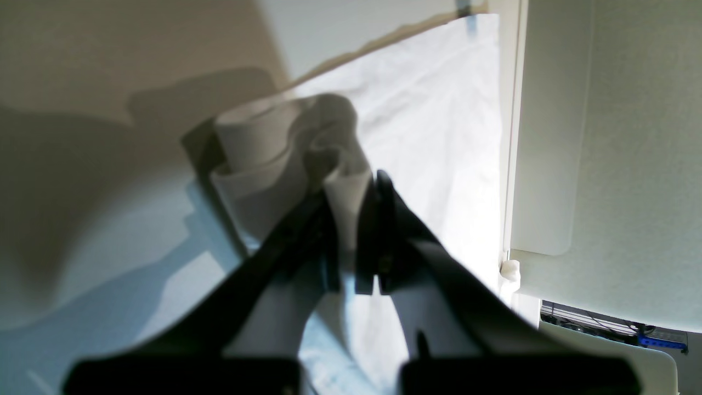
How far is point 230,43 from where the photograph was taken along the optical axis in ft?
0.38

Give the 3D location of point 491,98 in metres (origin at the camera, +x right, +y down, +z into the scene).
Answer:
(0.173, -0.132, 0.384)

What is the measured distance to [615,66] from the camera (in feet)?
1.52

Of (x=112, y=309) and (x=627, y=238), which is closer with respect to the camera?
(x=112, y=309)

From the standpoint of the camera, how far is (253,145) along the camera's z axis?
0.368 feet

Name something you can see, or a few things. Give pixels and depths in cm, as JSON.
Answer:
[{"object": "counter", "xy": [81, 66], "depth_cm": 8.3}]

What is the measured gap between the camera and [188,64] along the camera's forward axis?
0.10 m

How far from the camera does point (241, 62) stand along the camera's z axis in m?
0.12

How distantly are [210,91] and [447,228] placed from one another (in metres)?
0.26

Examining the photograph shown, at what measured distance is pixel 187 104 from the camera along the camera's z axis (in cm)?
10.6

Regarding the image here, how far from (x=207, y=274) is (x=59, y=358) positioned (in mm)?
45

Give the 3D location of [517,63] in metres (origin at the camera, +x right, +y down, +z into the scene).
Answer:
(0.275, -0.234, 0.505)

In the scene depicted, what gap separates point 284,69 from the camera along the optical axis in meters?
0.14

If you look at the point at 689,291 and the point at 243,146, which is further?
the point at 689,291

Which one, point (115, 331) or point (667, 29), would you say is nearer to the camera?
point (115, 331)

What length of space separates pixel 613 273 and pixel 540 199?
0.17 meters

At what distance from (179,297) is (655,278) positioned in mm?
678

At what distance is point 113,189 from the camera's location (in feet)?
0.30
